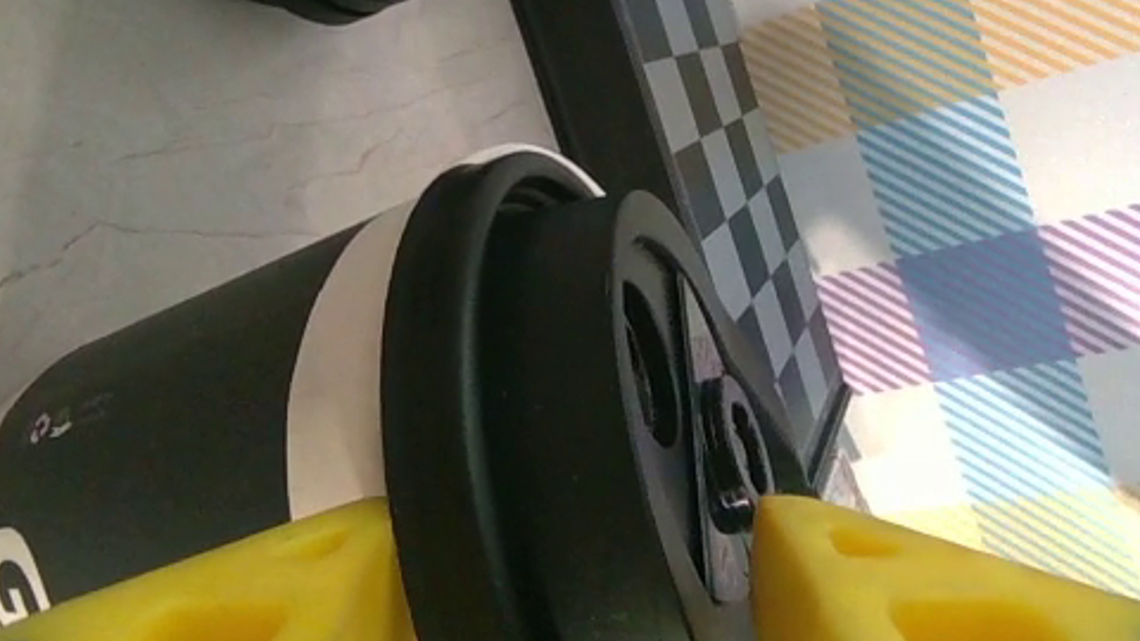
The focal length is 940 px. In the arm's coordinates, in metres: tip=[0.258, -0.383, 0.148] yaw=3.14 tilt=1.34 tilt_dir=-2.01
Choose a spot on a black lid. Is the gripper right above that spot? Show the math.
Black lid: at (547, 433)
Where the gripper would land: (585, 548)
Error right in the picture ~ -0.011 m
Error up in the picture ~ 0.008 m
Picture right, in the arm's axes = (cos(yaw), sin(yaw)) = (cos(3.14), sin(3.14)) = (-1.000, 0.002)
Picture up, in the arm's axes = (-sin(yaw), cos(yaw)) = (-0.002, -1.000)
Move = error right * picture right + error up * picture up = -0.011 * (-1.000, 0.002) + 0.008 * (-0.002, -1.000) = (0.011, -0.008) m
Goal = tip + move = (0.258, -0.383) + (0.011, -0.008) = (0.269, -0.391) m
Length of the move = sqrt(0.011**2 + (-0.008)**2) = 0.014 m
Lined up (within 0.02 m)? 0.014 < 0.02, so yes
